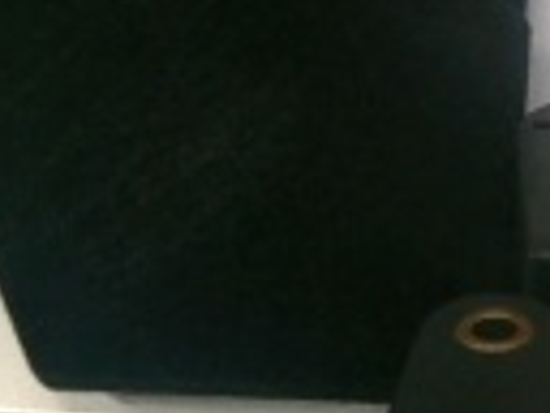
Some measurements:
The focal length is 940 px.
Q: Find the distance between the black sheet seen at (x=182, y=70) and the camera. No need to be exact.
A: Around 0.11 metres.
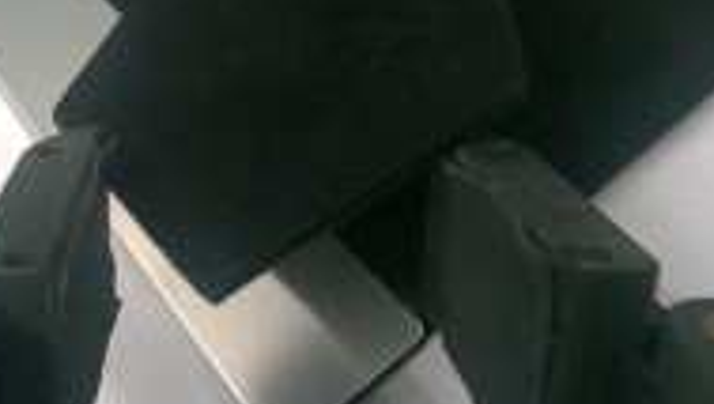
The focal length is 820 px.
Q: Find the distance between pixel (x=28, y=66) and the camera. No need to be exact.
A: Around 0.17 metres.
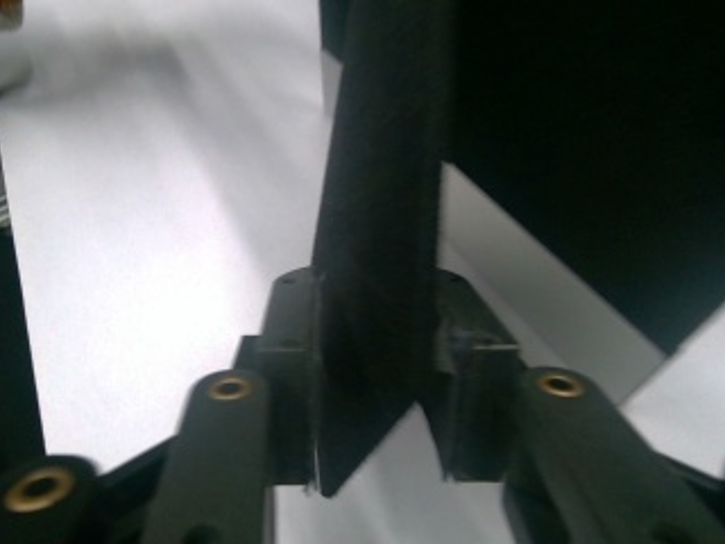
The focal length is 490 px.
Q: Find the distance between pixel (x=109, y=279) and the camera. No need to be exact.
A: Around 0.17 metres.
